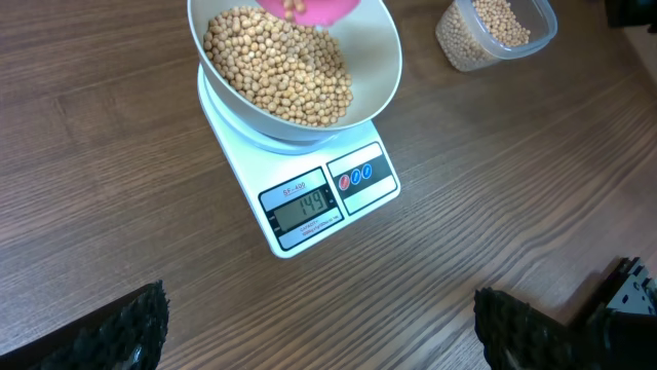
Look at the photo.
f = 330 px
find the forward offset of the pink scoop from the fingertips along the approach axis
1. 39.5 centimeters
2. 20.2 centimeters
2
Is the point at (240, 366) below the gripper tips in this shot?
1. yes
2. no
1
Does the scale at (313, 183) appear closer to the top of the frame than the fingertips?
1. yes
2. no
1
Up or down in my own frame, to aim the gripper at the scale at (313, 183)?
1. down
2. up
1
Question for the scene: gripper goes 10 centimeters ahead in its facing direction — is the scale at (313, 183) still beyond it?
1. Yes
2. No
1
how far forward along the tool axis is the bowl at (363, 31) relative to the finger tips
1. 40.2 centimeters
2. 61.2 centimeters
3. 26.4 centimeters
3
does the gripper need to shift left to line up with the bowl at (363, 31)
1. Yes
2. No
2
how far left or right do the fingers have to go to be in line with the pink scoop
Left: 1.0 centimeters
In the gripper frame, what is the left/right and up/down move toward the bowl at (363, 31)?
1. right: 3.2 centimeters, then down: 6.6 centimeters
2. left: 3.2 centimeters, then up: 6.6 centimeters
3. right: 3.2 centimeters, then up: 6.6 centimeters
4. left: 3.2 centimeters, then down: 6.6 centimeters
3
